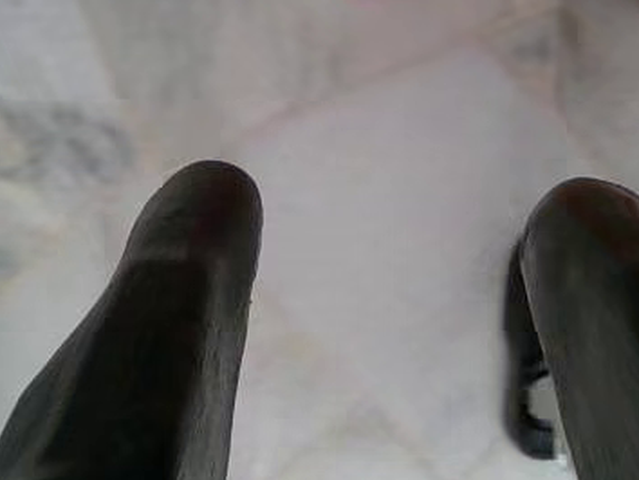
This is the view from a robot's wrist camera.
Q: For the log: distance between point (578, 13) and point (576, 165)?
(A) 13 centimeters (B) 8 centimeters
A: (A) 13 centimeters
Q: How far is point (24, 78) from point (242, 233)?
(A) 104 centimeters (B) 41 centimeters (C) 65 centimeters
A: (C) 65 centimeters
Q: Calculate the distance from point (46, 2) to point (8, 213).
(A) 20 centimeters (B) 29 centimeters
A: (A) 20 centimeters
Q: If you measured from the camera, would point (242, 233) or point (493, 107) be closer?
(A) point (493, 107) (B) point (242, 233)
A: (B) point (242, 233)
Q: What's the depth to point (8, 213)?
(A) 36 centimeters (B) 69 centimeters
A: (B) 69 centimeters
